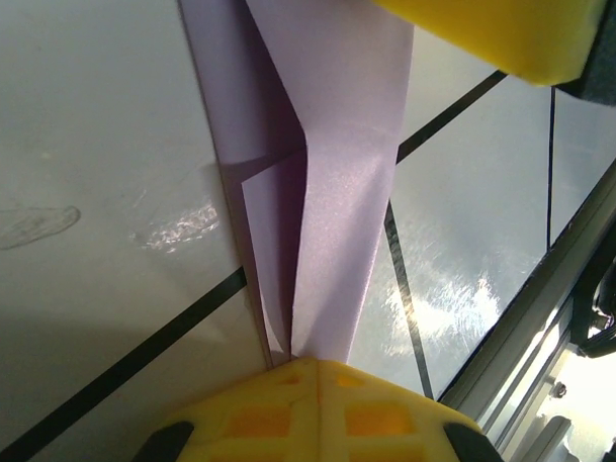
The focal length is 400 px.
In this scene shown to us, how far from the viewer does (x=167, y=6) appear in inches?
2.19

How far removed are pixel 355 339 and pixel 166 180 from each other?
0.213 feet

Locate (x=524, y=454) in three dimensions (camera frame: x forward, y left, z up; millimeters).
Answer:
(235, -129, -133)

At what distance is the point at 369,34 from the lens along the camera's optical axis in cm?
7.8

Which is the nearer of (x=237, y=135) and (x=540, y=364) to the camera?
(x=237, y=135)

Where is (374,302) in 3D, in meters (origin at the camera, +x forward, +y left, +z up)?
(0.105, -0.018, -0.019)

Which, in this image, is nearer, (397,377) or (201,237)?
(201,237)

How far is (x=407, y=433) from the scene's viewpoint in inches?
2.57

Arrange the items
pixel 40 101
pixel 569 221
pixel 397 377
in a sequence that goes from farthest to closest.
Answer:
1. pixel 569 221
2. pixel 397 377
3. pixel 40 101

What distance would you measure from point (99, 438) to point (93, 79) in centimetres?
5.5

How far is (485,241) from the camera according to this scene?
141 millimetres

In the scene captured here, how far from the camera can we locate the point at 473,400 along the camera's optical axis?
184 millimetres

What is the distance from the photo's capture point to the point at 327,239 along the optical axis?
3.33 inches

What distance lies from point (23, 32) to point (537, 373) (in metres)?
0.273

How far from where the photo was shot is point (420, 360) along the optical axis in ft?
0.429

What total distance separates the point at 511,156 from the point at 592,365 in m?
0.306

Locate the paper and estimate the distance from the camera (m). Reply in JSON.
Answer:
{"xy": [339, 172], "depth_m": 0.082}

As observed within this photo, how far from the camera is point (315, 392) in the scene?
74mm
